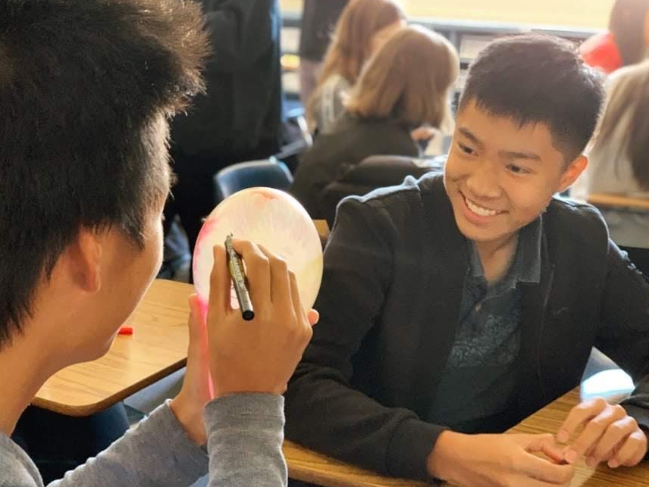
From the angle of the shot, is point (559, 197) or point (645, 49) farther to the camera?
point (645, 49)

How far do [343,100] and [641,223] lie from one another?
145cm

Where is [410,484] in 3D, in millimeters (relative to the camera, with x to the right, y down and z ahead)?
(113, 317, 1176)

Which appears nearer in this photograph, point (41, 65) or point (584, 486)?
point (41, 65)

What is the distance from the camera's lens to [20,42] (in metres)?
0.80

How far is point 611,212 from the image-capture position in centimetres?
278

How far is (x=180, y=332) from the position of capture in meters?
1.72

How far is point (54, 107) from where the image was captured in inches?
31.8

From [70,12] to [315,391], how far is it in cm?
68

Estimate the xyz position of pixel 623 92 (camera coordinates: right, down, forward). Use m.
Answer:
(0.98, -0.50, 2.93)

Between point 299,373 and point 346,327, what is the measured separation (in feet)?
0.39

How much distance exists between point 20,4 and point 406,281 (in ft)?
2.73

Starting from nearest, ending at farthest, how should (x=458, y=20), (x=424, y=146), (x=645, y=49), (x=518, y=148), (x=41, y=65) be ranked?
(x=41, y=65), (x=518, y=148), (x=424, y=146), (x=645, y=49), (x=458, y=20)

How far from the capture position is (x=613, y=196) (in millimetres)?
2886

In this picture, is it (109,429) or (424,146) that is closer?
(109,429)

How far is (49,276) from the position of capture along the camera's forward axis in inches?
34.2

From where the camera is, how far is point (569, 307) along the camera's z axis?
1.56 m

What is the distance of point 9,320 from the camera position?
867mm

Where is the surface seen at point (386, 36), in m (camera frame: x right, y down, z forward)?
(0.26, -0.87, 3.75)

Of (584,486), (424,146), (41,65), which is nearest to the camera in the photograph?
(41,65)

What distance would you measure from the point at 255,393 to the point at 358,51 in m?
3.17

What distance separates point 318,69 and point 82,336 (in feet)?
13.2

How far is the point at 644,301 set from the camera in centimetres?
156
